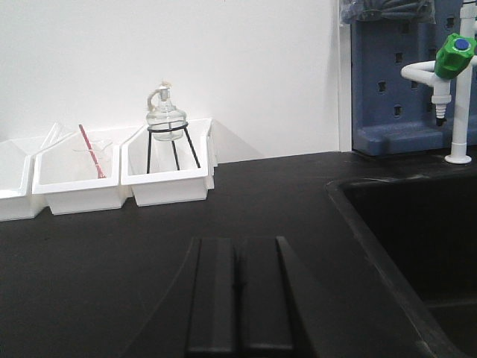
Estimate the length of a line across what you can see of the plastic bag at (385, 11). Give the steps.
Real size ≈ 16.9 cm
Edge pixels: (340, 11), (434, 11)
Apparent size = 434 − 340 = 94 px
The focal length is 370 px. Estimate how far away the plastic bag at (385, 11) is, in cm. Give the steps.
Depth = focal length × real size ÷ apparent size = 370 × 16.9 ÷ 94 = 66.5 cm
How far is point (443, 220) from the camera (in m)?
0.650
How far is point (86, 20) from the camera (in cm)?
77.2
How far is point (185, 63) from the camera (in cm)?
80.4
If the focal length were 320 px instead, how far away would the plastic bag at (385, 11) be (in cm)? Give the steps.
Depth = focal length × real size ÷ apparent size = 320 × 16.9 ÷ 94 = 57.5 cm
